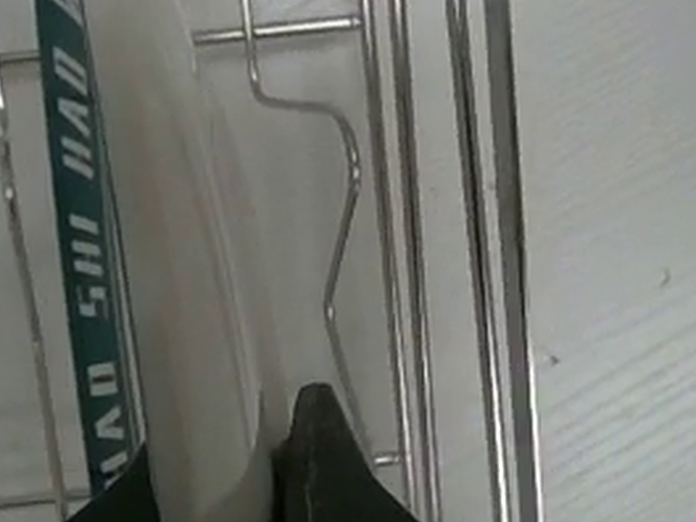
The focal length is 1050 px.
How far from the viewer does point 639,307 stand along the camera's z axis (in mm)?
287

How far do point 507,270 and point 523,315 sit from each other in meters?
0.013

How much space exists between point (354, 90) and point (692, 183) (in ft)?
0.307

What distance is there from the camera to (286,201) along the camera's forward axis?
0.273 m

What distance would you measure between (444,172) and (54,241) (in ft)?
0.340

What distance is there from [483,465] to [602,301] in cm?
5.6

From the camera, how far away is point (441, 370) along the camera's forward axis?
11.27 inches

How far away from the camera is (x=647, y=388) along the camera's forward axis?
0.292 meters

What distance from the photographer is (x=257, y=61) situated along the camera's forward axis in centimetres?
26.3

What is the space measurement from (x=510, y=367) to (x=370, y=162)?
6.8 centimetres

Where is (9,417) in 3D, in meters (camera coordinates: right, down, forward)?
(-0.092, 0.042, 0.278)

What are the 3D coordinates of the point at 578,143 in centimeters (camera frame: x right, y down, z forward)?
(6.0, -3.1, 27.6)

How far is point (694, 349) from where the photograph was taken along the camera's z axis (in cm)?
29.0

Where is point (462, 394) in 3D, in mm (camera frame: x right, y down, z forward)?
(31, 37, 288)

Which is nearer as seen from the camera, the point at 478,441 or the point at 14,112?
the point at 14,112

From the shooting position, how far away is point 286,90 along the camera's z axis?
0.267 m

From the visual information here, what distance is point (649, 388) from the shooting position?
292 mm

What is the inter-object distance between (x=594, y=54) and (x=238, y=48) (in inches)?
3.61

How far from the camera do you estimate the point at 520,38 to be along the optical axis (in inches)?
10.62
